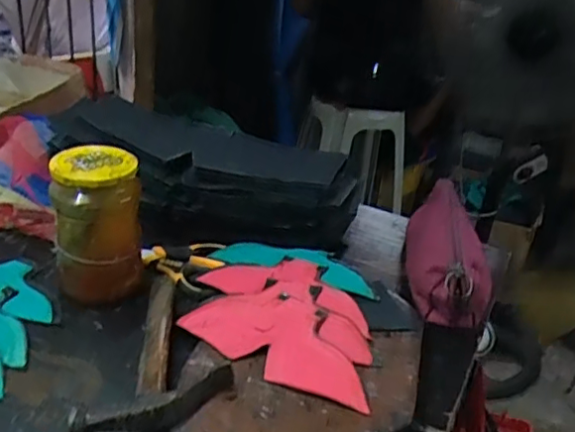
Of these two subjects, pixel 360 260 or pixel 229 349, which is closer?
pixel 229 349

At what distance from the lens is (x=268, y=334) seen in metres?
0.500

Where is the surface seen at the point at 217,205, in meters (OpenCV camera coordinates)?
(-0.074, -0.011, 0.653)

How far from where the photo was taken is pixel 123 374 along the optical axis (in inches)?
19.36

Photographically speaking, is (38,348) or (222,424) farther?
(38,348)

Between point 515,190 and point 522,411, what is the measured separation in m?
0.721

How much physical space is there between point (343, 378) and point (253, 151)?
30.6 centimetres

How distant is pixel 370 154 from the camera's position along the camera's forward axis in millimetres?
2175

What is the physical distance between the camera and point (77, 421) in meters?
0.416

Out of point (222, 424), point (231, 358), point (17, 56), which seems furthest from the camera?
point (17, 56)

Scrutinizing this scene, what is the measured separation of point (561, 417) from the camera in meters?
1.415

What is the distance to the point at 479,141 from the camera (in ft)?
6.716

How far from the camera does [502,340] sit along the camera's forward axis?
1.667 metres

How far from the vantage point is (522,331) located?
5.605 feet

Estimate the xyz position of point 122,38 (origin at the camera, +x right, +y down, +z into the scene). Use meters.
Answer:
(-0.632, -0.681, 2.349)

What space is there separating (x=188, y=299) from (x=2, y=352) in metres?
0.167

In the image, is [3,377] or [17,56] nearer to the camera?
[3,377]

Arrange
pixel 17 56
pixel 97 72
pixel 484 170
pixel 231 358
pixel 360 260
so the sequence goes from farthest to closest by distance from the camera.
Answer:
pixel 97 72
pixel 484 170
pixel 17 56
pixel 360 260
pixel 231 358

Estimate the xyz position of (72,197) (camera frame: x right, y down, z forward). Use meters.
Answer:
(-0.182, -0.016, 0.519)

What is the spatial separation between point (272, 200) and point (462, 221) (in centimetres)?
19.5

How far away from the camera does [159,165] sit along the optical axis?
655mm

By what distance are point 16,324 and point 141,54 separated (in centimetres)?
115.4

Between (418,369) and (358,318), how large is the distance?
6.7cm
